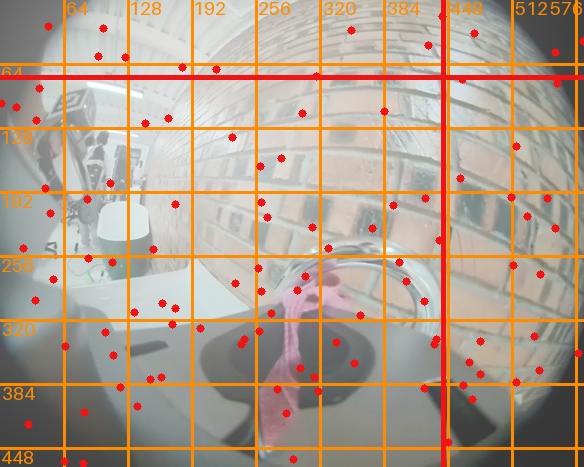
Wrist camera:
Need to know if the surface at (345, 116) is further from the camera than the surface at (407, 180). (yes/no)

yes

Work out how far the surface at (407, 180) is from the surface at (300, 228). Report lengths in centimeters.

15.8

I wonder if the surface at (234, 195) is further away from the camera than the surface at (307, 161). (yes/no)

yes

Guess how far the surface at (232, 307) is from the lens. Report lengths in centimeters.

27.6

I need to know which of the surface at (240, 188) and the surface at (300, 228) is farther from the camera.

surface at (240, 188)

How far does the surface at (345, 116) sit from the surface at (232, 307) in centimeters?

42.3

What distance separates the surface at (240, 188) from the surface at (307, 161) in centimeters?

15.9

